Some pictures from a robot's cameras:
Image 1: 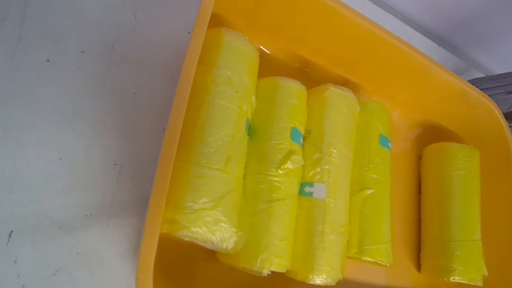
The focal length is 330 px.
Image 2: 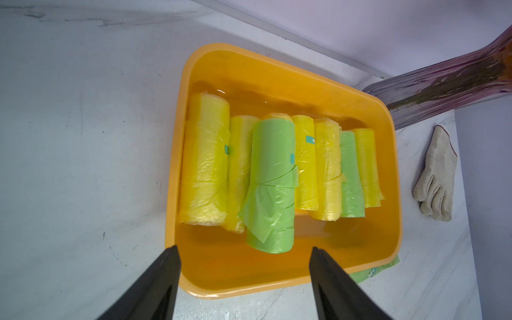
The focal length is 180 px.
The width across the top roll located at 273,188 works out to two inches.
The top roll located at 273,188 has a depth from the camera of seven inches.
